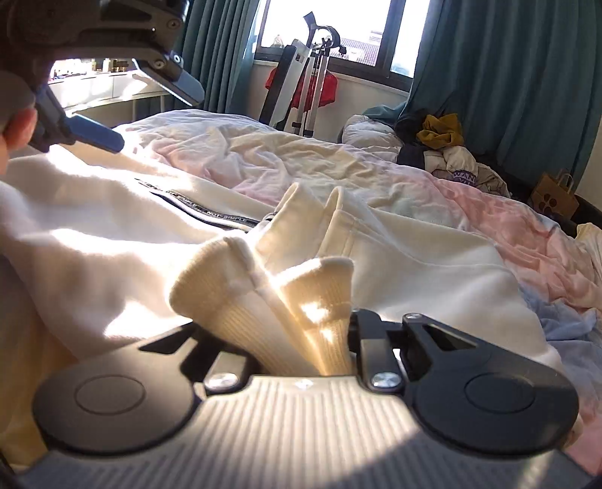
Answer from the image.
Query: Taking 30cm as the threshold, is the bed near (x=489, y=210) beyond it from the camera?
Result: yes
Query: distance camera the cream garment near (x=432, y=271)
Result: 23.5cm
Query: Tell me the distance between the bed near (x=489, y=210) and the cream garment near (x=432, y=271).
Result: 37.1cm
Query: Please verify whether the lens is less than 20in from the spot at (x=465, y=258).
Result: yes
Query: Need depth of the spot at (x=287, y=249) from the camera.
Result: 22.0cm
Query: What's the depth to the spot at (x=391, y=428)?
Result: 4.1cm
